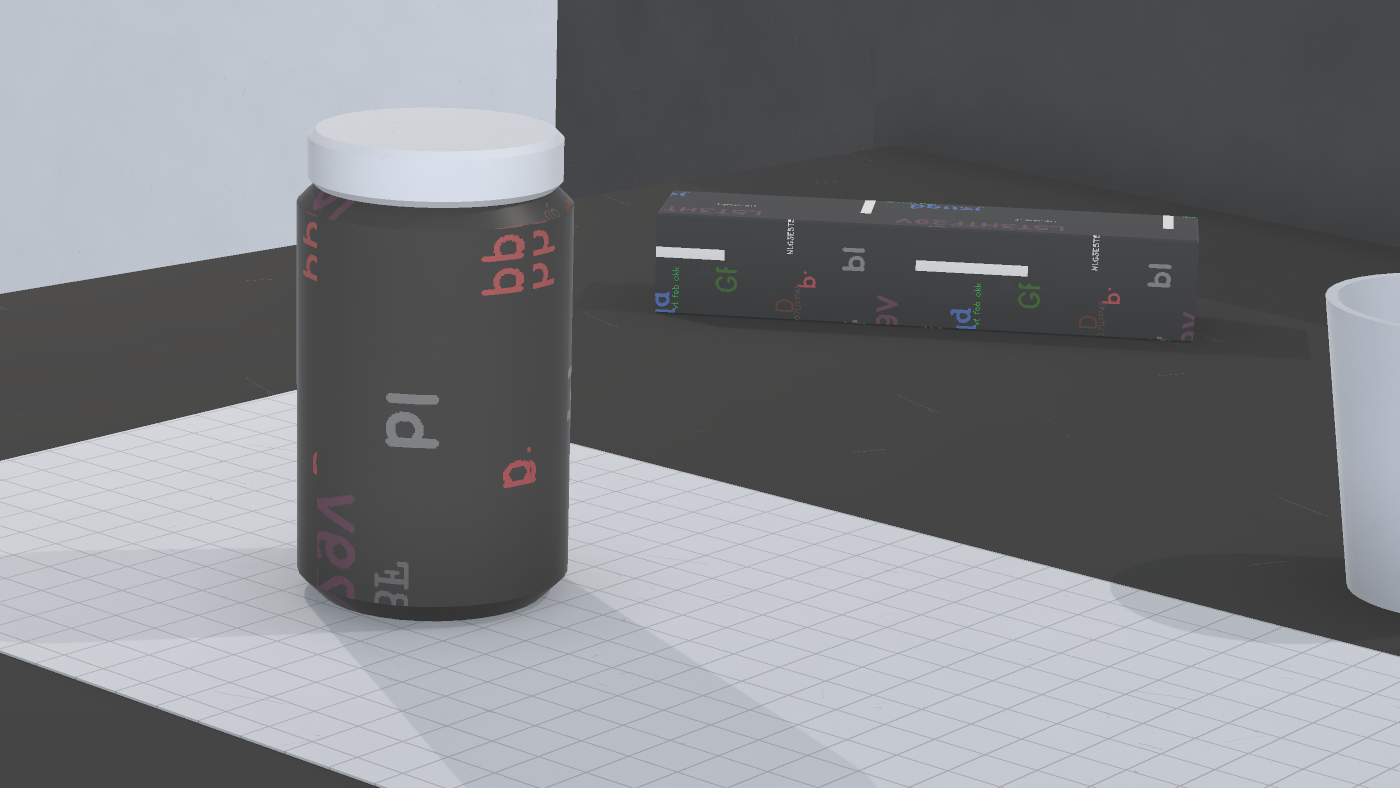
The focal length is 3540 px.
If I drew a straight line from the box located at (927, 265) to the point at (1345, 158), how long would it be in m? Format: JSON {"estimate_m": 0.26}
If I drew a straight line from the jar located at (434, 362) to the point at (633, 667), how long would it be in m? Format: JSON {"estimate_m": 0.10}
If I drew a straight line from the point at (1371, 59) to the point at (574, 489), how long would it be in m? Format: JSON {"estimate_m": 0.52}
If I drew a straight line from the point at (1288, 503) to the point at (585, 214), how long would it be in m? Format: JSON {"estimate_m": 0.47}
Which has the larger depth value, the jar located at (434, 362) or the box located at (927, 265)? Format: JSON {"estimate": "box"}
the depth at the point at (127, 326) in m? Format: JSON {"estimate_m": 1.27}
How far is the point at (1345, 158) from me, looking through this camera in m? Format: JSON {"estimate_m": 1.48}
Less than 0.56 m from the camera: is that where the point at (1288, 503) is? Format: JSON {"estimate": false}
